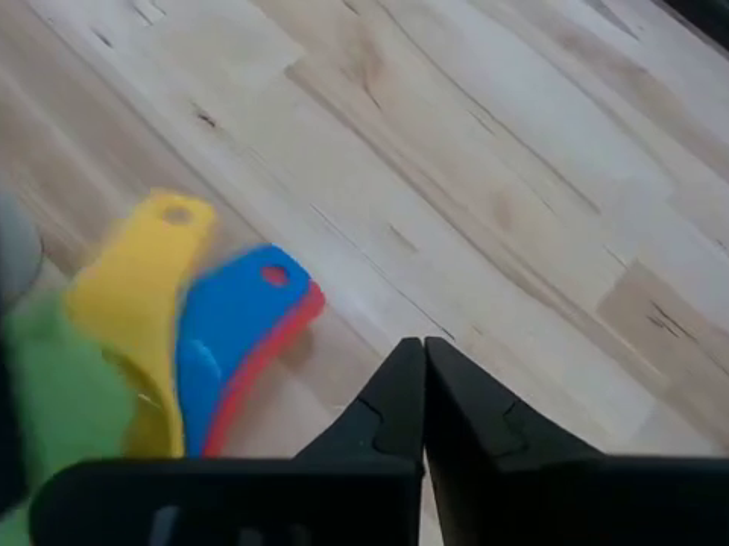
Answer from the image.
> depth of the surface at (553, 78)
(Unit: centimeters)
~30.4 centimeters.
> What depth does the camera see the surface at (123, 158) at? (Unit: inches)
~9.9 inches.
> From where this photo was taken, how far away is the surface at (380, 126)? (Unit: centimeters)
~27.6 centimeters.
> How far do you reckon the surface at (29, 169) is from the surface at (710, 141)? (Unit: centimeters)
~38.4 centimeters.
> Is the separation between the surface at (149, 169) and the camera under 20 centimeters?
Nope.
